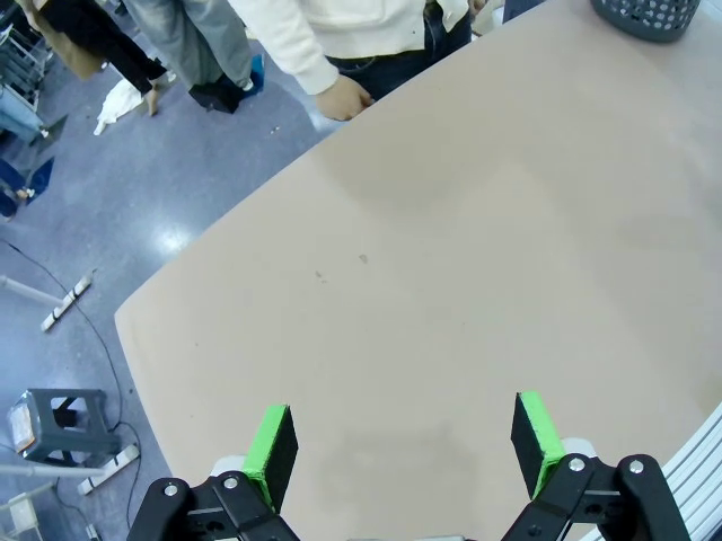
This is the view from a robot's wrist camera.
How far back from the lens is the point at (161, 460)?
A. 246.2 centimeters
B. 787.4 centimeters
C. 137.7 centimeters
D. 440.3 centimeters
C. 137.7 centimeters

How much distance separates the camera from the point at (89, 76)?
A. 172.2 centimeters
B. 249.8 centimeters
A. 172.2 centimeters

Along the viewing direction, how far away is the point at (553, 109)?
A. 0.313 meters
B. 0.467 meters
B. 0.467 meters

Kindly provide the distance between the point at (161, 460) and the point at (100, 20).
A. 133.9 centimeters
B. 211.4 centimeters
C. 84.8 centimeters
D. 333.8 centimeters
B. 211.4 centimeters

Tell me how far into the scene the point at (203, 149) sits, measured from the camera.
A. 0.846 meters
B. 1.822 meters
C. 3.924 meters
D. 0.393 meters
B. 1.822 meters

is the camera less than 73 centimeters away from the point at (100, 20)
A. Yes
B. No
B. No

